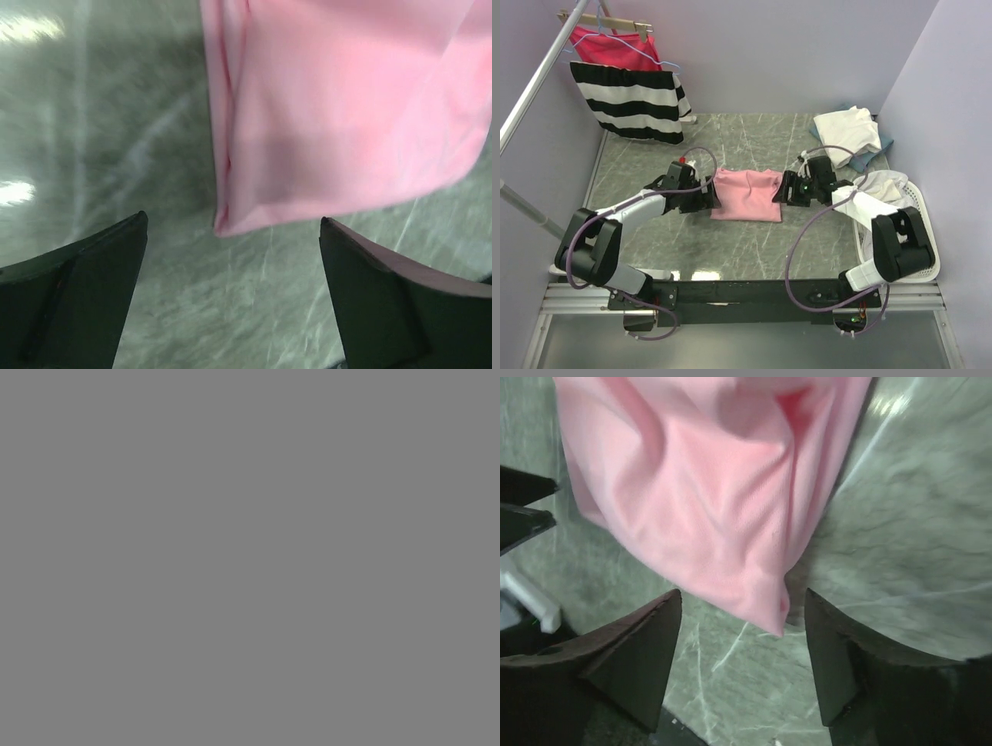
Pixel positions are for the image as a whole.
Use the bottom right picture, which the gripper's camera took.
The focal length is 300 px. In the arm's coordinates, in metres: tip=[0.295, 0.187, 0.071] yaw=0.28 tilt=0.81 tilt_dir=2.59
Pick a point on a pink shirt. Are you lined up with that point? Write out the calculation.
Pink shirt: pixel (723, 500)
Where the gripper would land if it went straight down: (776, 577)
Error right in the image ≈ -0.029 m
Error up in the image ≈ 0.043 m
Image right, in the arm's axes = (cos(yaw), sin(yaw)) = (cos(0.28), sin(0.28)) = (0.961, 0.276)
Image up, in the arm's axes = (-sin(yaw), cos(yaw)) = (-0.276, 0.961)
Move = error right × image right + error up × image up = -0.029 × (0.961, 0.276) + 0.043 × (-0.276, 0.961) = (-0.040, 0.033) m
Goal = tip + move = (0.295, 0.187) + (-0.040, 0.033) = (0.255, 0.220) m
Length of the move = √((-0.040)² + 0.033²) = 0.052 m
Lined up (within 0.02 m)? 0.052 ≥ 0.02, so no
